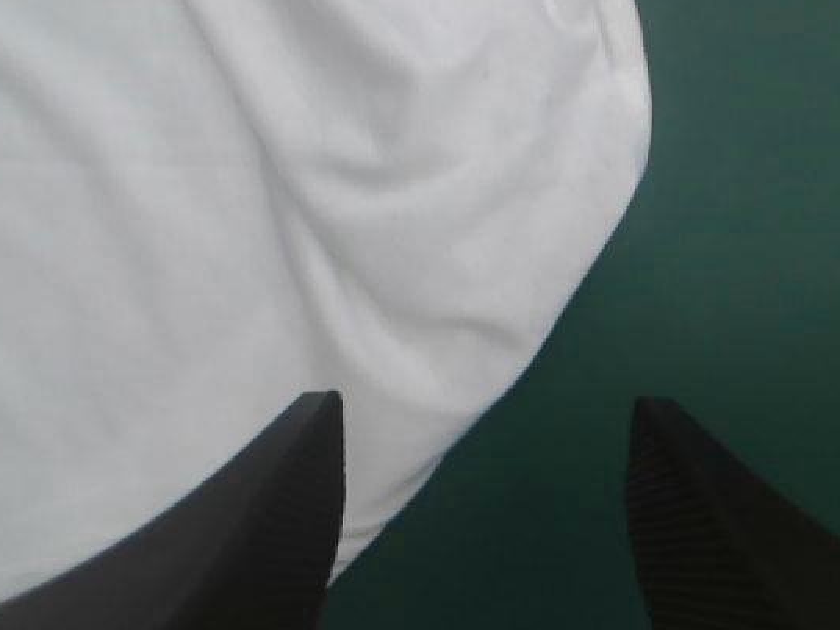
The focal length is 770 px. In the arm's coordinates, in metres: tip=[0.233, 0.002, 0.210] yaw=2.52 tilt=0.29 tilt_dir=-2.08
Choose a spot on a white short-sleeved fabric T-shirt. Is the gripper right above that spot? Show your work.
White short-sleeved fabric T-shirt: pixel (302, 149)
Going straight down, the gripper lands at: (493, 316)
Offset right in the picture ≈ -0.063 m
Offset up in the picture ≈ 0.053 m
Picture right, in the arm's axes = (cos(yaw), sin(yaw)) = (cos(2.52), sin(2.52)) = (-0.813, 0.582)
Picture up, in the arm's axes = (-sin(yaw), cos(yaw)) = (-0.582, -0.813)
Move = offset right × picture right + offset up × picture up = -0.063 × (-0.813, 0.582) + 0.053 × (-0.582, -0.813) = (0.020, -0.080) m
Goal = tip + move = (0.233, 0.002) + (0.020, -0.080) = (0.253, -0.078) m
Length of the move = √(0.020² + (-0.080)²) = 0.082 m
Lined up (within 0.02 m)? 0.082 ≥ 0.02, so no
